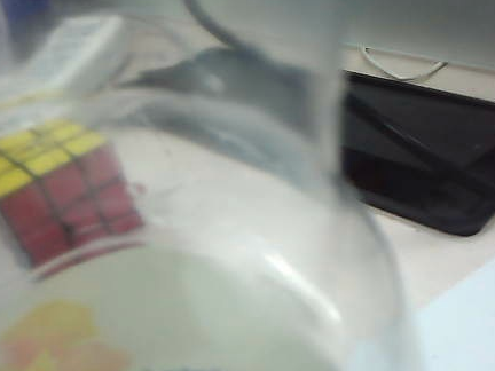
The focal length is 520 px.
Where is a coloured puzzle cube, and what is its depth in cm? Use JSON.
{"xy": [53, 179], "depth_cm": 21.9}
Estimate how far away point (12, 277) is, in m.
0.259
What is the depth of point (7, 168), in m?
0.223
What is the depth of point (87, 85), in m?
0.351
